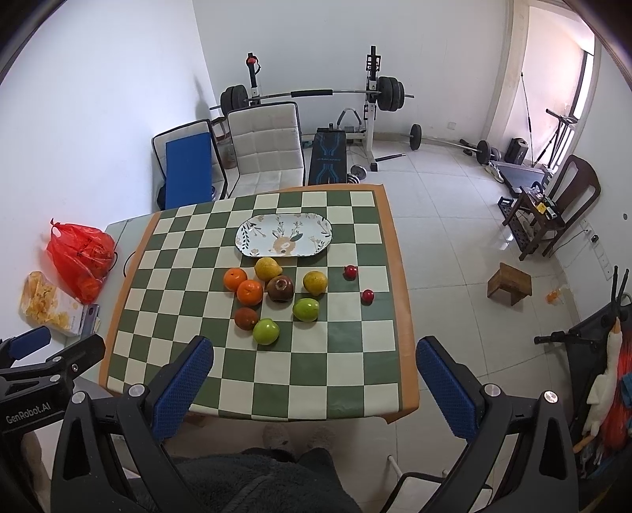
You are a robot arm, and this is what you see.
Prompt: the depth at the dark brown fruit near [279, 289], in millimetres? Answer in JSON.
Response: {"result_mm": 557}

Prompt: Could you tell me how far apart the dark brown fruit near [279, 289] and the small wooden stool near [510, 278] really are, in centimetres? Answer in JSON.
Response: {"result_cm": 138.6}

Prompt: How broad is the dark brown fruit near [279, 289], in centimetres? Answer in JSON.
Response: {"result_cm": 6.5}

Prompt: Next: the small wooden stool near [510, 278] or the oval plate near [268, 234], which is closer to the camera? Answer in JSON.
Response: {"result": "oval plate"}

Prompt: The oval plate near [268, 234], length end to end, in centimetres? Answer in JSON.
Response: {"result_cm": 28.0}

